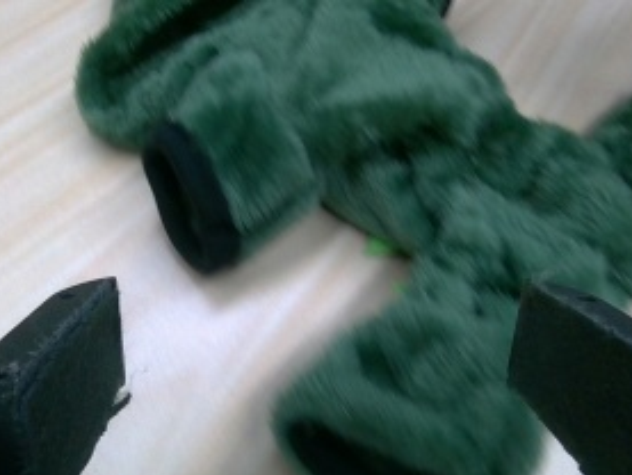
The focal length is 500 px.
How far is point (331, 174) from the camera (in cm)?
17.6
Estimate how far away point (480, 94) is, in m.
0.17
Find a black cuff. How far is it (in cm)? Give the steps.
Pixel: (188, 192)
Edges: (160, 129), (218, 268)
Size in pixels = √((218 − 160)² + (268 − 129)²) = 151 px
True size ≈ 4.7 cm
Depth = focal length × true size / size in pixels = 500 × 4.7 / 151 = 15.6 cm
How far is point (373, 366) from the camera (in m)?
0.14
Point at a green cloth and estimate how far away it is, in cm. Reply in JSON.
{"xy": [295, 106], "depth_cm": 16.5}
